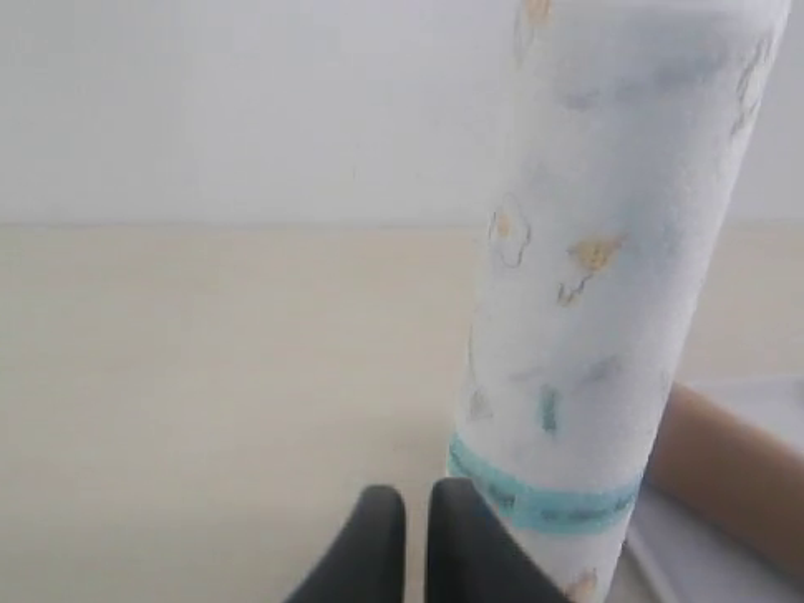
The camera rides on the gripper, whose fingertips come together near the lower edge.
side-to-side offset of the paper towel roll at 639,91 from fingertips
a: left 0.062 meters
b: right 0.062 meters
-> b: right 0.062 meters
remaining end effector advance to the paper towel roll at 639,91?
a: 0.073 meters
b: 0.145 meters
-> b: 0.145 meters
What's the gripper-frame vertical offset between the gripper's line and the paper towel roll at 639,91?
a: down 0.062 meters
b: up 0.062 meters
-> b: up 0.062 meters
